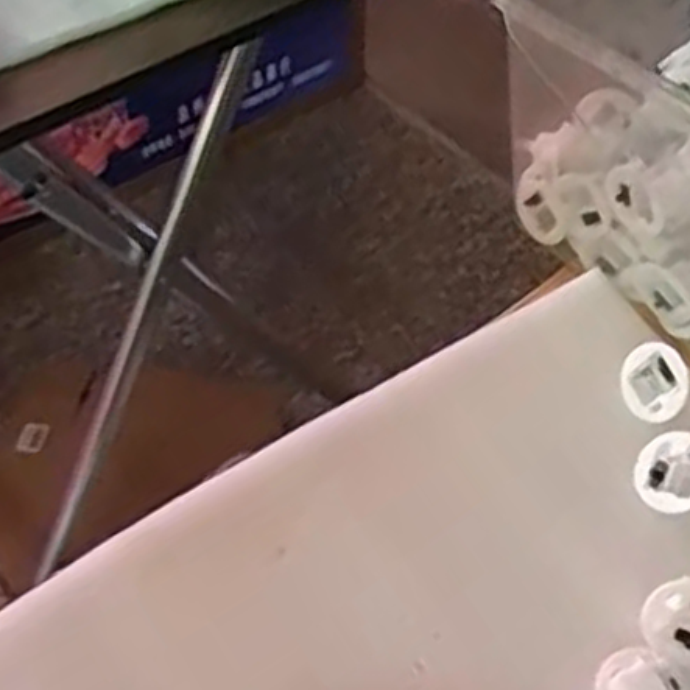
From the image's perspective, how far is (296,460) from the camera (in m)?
0.404

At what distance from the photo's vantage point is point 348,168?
5.595 ft

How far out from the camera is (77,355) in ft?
4.506

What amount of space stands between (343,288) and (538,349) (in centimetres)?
103.0

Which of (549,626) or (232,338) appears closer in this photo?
(549,626)

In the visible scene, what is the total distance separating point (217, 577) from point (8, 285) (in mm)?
1261

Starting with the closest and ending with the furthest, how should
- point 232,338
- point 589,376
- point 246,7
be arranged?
point 589,376
point 246,7
point 232,338

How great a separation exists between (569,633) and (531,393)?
0.103m

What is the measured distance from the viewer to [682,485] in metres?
0.407

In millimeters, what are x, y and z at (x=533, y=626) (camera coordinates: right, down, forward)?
(70, 105, 385)

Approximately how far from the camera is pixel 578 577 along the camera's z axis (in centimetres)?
39.7

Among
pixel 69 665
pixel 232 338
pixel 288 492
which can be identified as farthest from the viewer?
pixel 232 338

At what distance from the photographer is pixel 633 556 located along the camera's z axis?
401 mm

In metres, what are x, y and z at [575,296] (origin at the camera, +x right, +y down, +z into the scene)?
(0.103, -0.021, 0.460)

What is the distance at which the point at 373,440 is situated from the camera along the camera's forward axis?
16.37 inches

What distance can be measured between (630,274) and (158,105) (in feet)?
3.752

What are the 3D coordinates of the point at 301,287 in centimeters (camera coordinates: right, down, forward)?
(-5.9, -8.0, 145.8)

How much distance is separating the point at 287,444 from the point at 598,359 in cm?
14.2

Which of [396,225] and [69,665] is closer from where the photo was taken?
[69,665]

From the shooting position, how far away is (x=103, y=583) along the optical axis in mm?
374

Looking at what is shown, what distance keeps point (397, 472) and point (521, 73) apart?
0.626 feet

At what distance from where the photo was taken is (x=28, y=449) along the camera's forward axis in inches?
51.93
